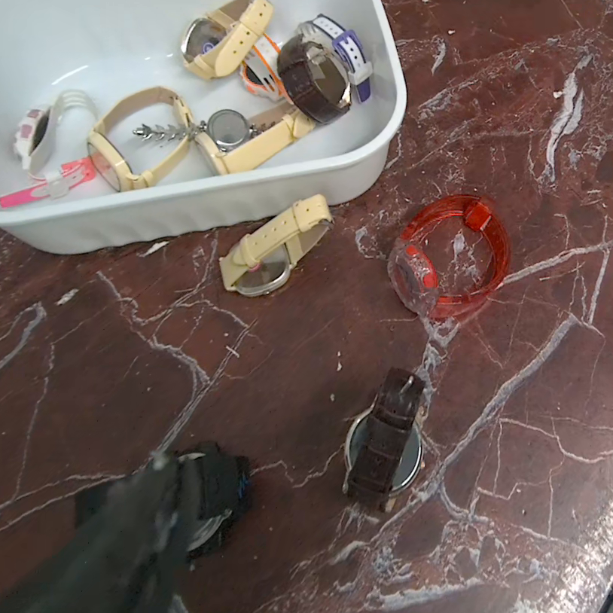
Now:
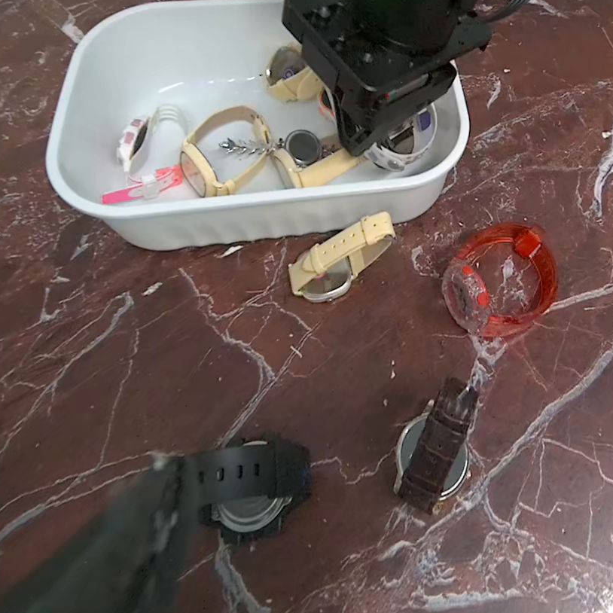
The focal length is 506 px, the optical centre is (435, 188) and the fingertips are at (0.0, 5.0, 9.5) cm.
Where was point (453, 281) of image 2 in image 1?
[398, 263]
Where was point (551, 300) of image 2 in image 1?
[504, 273]
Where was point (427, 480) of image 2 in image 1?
[373, 481]
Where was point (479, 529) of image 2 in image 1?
[436, 519]
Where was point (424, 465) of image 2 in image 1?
[369, 466]
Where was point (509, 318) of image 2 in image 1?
[459, 296]
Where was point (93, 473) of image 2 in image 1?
[8, 506]
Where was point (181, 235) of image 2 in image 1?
[93, 236]
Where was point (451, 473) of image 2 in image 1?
[399, 469]
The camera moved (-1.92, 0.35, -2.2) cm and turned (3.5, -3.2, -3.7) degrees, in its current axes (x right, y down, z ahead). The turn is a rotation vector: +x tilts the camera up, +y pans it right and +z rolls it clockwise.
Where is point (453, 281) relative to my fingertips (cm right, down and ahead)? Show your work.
Same point in image 1: (398, 263)
Lens distortion: small
Without the rotation = (398, 263) rotated by (-3.5, 3.2, 3.7) degrees = (420, 293)
Shift in x = 420 - 453 = -33 px
Pixels from centre = 420 - 435 = -15 px
Depth = (focal length * move right - pixels from centre * move ahead) / shift = (506 * (-1.92) - (-15) * (-2.2)) / (-33) = (-971.52 - 33) / (-33) = -1004.52 / (-33) = 30.4 cm
Right of the camera: about 1.1 cm
Down from the camera: about 5.2 cm
Offset = (right, down, depth) - fingertips = (1.1, 5.2, 30.4) - (0.0, 5.0, 9.5) = (1.1, 0.2, 20.9) cm
Between the fingers? no
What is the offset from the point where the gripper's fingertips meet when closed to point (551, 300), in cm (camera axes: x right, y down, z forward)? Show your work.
Same point in image 1: (504, 273)
Lens distortion: small
Without the rotation = (504, 273) rotated by (-3.5, 3.2, 3.7) degrees = (527, 311)
Shift in x = 527 - 551 = -24 px
Pixels from centre = 527 - 435 = 92 px
Depth = (focal length * move right - pixels from centre * move ahead) / shift = (506 * (-1.92) - 92 * (-2.2)) / (-24) = (-971.52 - (-202.4)) / (-24) = -769.12 / (-24) = 32.0 cm
Right of the camera: about 7.3 cm
Down from the camera: about 6.7 cm
Offset = (right, down, depth) - fingertips = (7.3, 6.7, 32.0) - (0.0, 5.0, 9.5) = (7.3, 1.7, 22.5) cm
Between the fingers? no
